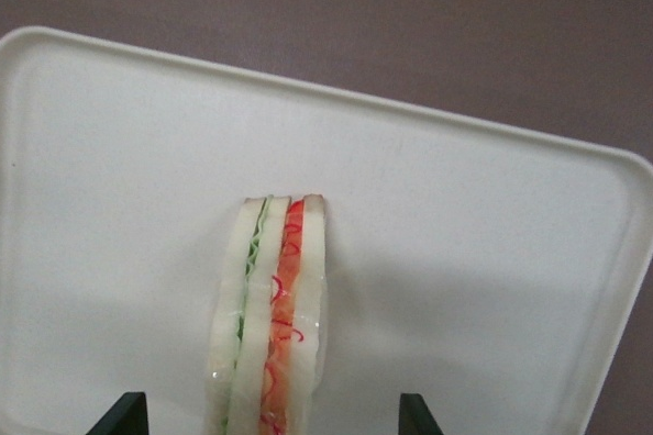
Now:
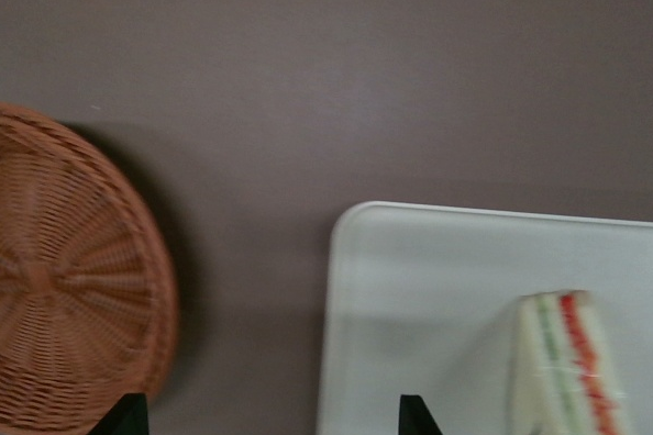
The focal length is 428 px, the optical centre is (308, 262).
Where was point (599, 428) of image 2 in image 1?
[268, 364]
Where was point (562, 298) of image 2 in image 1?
[293, 203]
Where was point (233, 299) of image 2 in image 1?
out of view
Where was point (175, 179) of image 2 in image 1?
out of view
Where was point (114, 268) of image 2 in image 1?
out of view
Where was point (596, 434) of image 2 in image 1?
[258, 371]
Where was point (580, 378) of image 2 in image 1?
[270, 297]
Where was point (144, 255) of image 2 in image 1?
out of view
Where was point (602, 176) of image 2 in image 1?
[353, 38]
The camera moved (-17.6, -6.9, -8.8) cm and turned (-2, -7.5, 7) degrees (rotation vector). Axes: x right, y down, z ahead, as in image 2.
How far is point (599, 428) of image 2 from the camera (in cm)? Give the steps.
In image 1: (268, 364)
Lens distortion: small
Without the rotation = (268, 364) rotated by (2, 7.5, -7) degrees = (336, 349)
Disparity in x = 336 - 599 = -263 px
Pixels from centre = 336 - 308 = 28 px
Depth = (focal length * move right - pixels from centre * move ahead) / disparity = (428 * (-17.6) - 28 * (-8.8)) / (-263) = (-7532.8 - (-246.4)) / (-263) = -7286.4 / (-263) = 27.7 cm
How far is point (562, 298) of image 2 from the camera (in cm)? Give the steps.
In image 1: (293, 203)
Lens distortion: small
Without the rotation = (293, 203) rotated by (2, 7.5, -7) degrees = (341, 186)
Disparity in x = 341 - 562 = -221 px
Pixels from centre = 341 - 308 = 33 px
Depth = (focal length * move right - pixels from centre * move ahead) / disparity = (428 * (-17.6) - 33 * (-8.8)) / (-221) = (-7532.8 - (-290.4)) / (-221) = -7242.4 / (-221) = 32.8 cm
